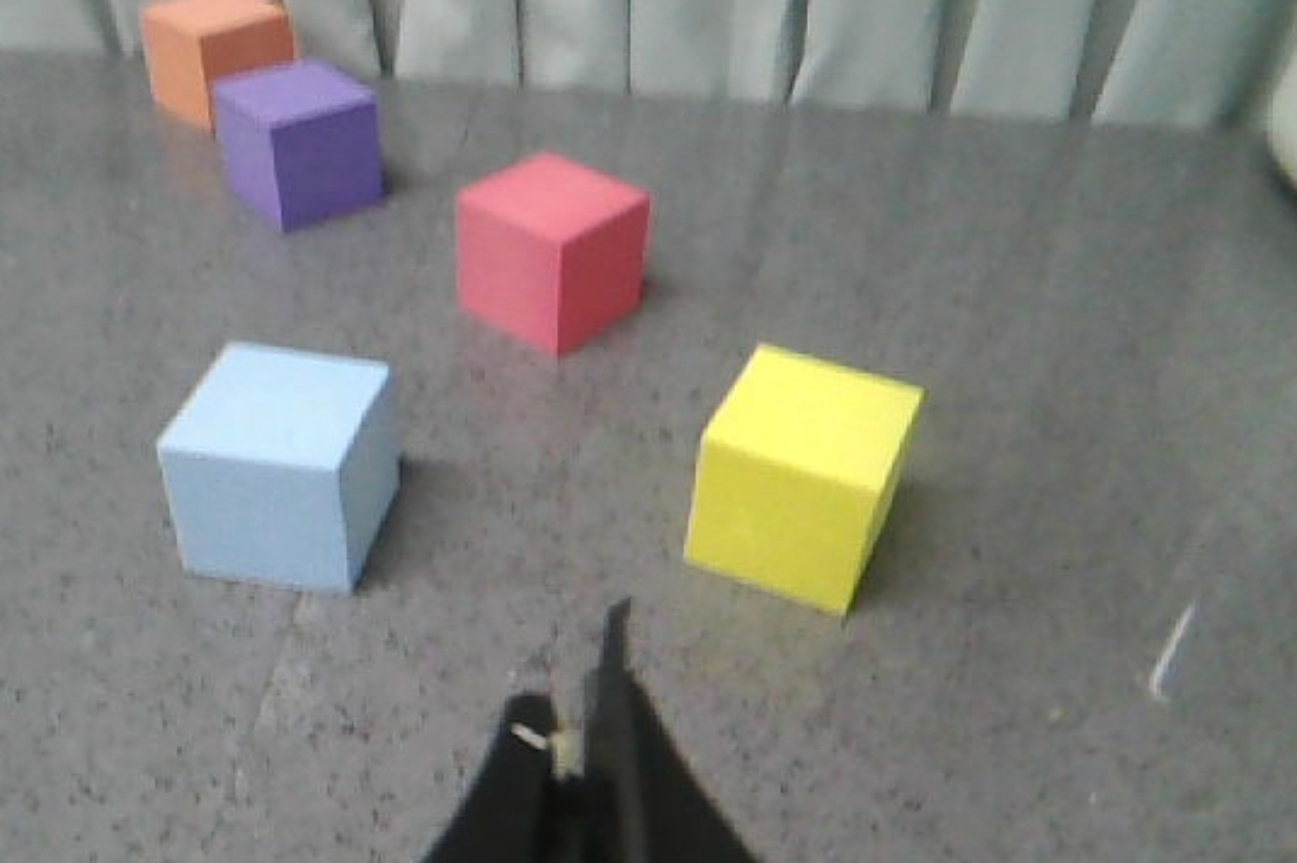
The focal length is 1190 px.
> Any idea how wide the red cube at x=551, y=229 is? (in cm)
9 centimeters
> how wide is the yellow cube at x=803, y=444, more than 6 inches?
No
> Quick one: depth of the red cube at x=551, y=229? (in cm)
50 centimeters
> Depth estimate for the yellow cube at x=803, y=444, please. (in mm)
388 millimeters
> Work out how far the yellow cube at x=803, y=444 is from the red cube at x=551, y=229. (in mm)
162 millimeters
